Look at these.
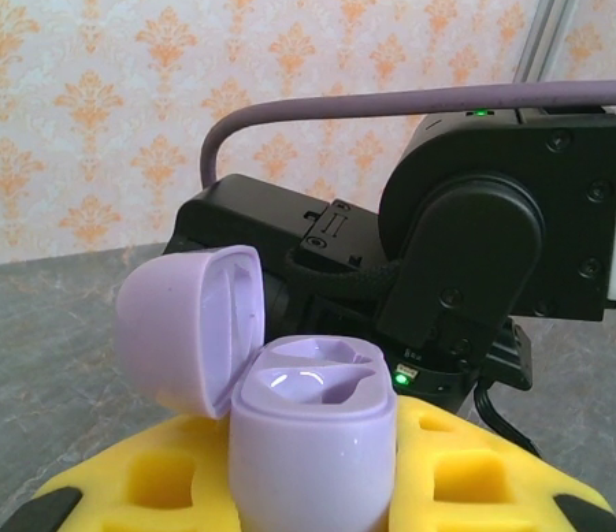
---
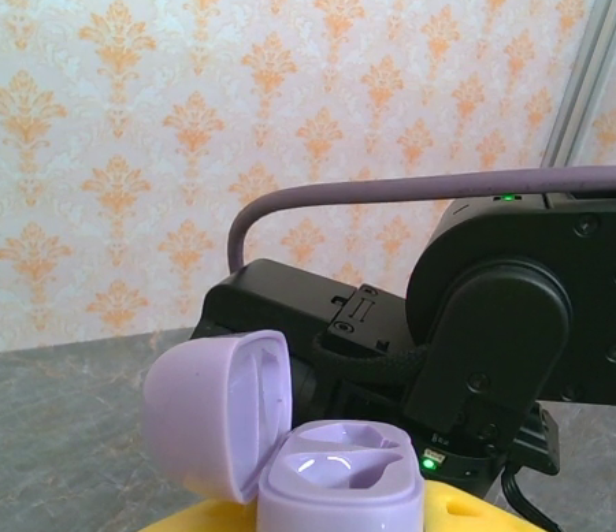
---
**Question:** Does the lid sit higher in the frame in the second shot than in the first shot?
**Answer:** No.

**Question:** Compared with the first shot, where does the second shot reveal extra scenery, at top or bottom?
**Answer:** Top.

